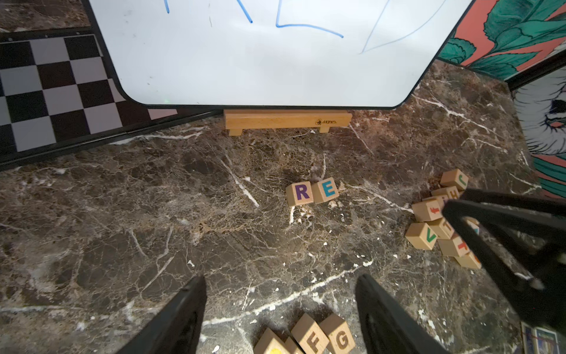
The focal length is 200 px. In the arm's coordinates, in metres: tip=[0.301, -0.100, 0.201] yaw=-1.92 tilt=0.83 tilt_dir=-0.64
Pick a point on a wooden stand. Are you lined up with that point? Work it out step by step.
Wooden stand: pixel (242, 119)
Spot straight below the gripper: (236, 256)
Gap right in the picture ~ -0.008 m, ignoring height (the point only appears right of the landing spot because of the viewpoint)
Gap up in the picture ~ 0.157 m
Picture right, in the arm's axes = (cos(yaw), sin(yaw)) = (cos(-1.92), sin(-1.92)) = (-0.342, -0.940)
Picture up, in the arm's axes = (-sin(yaw), cos(yaw)) = (0.940, -0.342)
Move = gap right * picture right + gap up * picture up = -0.008 * (-0.342, -0.940) + 0.157 * (0.940, -0.342) = (0.150, -0.046) m
Goal = tip + move = (0.301, -0.100) + (0.150, -0.046) = (0.451, -0.146) m
Length of the move = sqrt(0.150**2 + (-0.046)**2) = 0.157 m
Lined up (within 0.02 m)? 0.157 >= 0.02, so no
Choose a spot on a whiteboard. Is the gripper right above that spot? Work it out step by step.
Whiteboard: pixel (280, 53)
Spot straight below the gripper: (236, 256)
Gap right in the picture ~ 0.025 m
Gap up in the picture ~ 0.212 m
Picture right, in the arm's axes = (cos(yaw), sin(yaw)) = (cos(-1.92), sin(-1.92)) = (-0.342, -0.940)
Picture up, in the arm's axes = (-sin(yaw), cos(yaw)) = (0.940, -0.342)
Move = gap right * picture right + gap up * picture up = 0.025 * (-0.342, -0.940) + 0.212 * (0.940, -0.342) = (0.191, -0.096) m
Goal = tip + move = (0.301, -0.100) + (0.191, -0.096) = (0.492, -0.196) m
Length of the move = sqrt(0.191**2 + (-0.096)**2) = 0.214 m
Lined up (within 0.02 m)? 0.214 >= 0.02, so no
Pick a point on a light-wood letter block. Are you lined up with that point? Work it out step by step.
Light-wood letter block: pixel (335, 328)
Spot straight below the gripper: (236, 256)
Gap right in the picture ~ 0.125 m
Gap up in the picture ~ -0.081 m
Picture right, in the arm's axes = (cos(yaw), sin(yaw)) = (cos(-1.92), sin(-1.92)) = (-0.342, -0.940)
Picture up, in the arm's axes = (-sin(yaw), cos(yaw)) = (0.940, -0.342)
Move = gap right * picture right + gap up * picture up = 0.125 * (-0.342, -0.940) + (-0.081) * (0.940, -0.342) = (-0.119, -0.090) m
Goal = tip + move = (0.301, -0.100) + (-0.119, -0.090) = (0.182, -0.190) m
Length of the move = sqrt((-0.119)**2 + (-0.090)**2) = 0.149 m
Lined up (within 0.02 m)? 0.149 >= 0.02, so no
